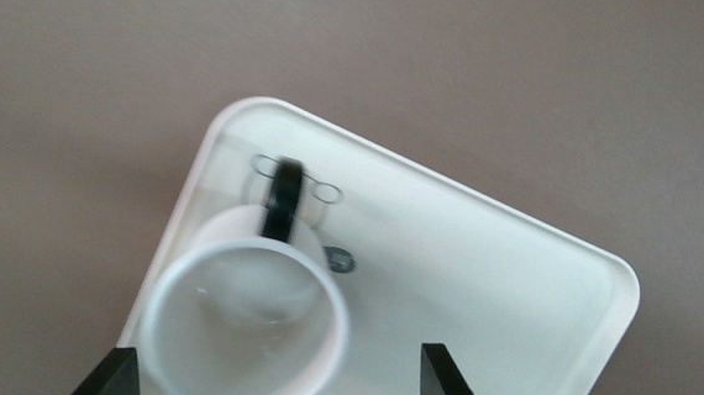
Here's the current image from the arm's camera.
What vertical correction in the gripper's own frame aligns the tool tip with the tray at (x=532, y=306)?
1.7 inches down
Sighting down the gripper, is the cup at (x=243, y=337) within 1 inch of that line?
nope
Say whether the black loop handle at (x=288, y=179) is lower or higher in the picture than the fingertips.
higher
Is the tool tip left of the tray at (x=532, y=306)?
yep
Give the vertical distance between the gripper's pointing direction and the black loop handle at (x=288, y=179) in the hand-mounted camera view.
1.9 inches up
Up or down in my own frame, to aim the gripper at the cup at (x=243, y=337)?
down
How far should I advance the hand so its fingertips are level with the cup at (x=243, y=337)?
5.3 inches
